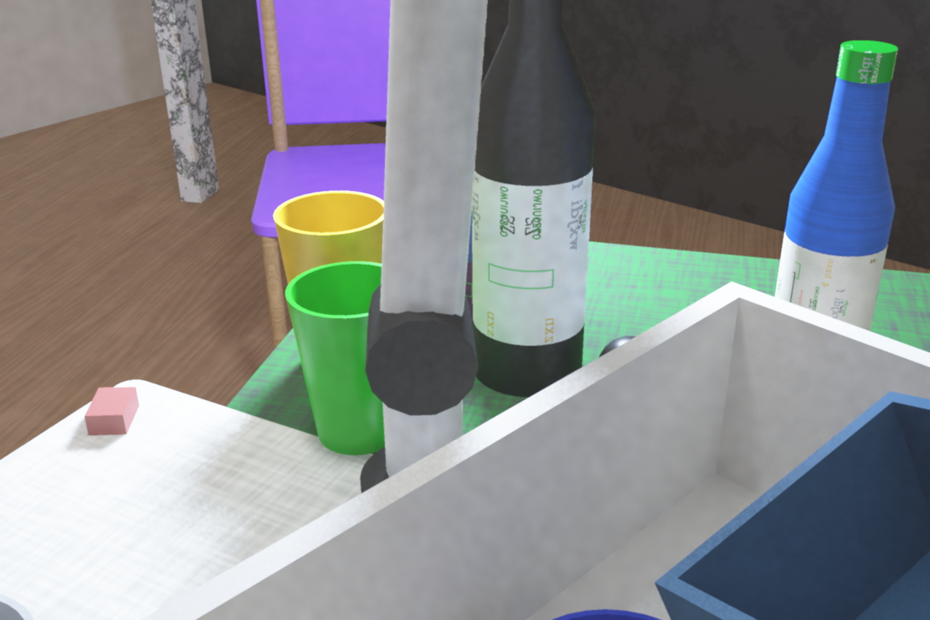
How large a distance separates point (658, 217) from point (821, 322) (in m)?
2.478

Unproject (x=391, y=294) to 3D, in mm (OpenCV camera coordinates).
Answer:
(-35, -7, 481)

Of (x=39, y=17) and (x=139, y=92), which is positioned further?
(x=139, y=92)

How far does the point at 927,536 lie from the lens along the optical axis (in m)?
0.418

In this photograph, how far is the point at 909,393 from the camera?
0.486 meters

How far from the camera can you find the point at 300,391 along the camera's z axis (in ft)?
2.241

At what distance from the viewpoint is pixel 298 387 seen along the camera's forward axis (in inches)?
27.09

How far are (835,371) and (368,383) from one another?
0.841 ft

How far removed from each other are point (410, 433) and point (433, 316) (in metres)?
0.071

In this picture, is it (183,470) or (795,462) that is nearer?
(795,462)

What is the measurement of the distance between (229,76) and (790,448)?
156.77 inches

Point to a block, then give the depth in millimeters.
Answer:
[112,411], 636 millimeters

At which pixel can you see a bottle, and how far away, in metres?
(843,197), 0.583 metres

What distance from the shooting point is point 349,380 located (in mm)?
584

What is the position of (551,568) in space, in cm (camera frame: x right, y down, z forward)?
(4.2, 12.7, 49.3)

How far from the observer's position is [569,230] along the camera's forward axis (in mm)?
625

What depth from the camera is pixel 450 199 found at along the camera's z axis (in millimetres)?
455

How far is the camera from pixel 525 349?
2.155 ft

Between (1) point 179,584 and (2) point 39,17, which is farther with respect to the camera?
(2) point 39,17
